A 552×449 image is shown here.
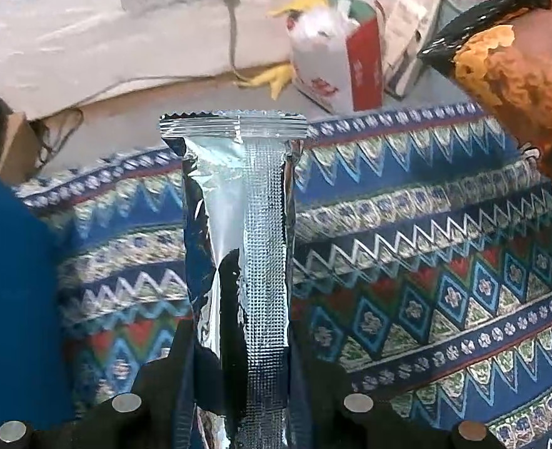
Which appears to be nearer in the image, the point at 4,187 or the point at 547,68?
the point at 547,68

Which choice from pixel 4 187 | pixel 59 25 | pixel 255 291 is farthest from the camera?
pixel 59 25

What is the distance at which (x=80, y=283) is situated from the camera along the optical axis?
0.275 m

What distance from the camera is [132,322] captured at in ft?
0.811

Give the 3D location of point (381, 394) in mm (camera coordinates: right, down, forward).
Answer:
(76, 118, 242)

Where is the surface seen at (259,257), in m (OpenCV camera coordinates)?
(-0.005, 0.009, 0.109)

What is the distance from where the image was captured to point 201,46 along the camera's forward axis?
817 millimetres

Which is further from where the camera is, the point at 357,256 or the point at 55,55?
the point at 55,55

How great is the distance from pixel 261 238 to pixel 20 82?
94.2cm

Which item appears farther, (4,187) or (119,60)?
(119,60)

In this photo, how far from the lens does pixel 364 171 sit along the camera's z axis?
32.3 cm

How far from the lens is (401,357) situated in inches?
10.14

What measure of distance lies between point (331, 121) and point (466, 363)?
0.232 meters

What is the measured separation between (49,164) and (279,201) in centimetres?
90.5

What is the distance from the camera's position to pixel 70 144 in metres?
0.842

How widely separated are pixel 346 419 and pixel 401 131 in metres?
0.307

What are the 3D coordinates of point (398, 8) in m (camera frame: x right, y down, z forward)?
(0.290, -0.490, 0.747)

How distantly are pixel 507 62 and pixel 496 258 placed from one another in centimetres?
21.1

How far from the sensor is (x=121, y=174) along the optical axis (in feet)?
1.008

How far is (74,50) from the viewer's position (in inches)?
28.53

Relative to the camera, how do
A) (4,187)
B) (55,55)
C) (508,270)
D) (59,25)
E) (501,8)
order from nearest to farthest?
(501,8)
(4,187)
(508,270)
(59,25)
(55,55)

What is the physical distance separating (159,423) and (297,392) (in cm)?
3.4

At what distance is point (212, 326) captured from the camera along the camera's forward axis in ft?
0.347
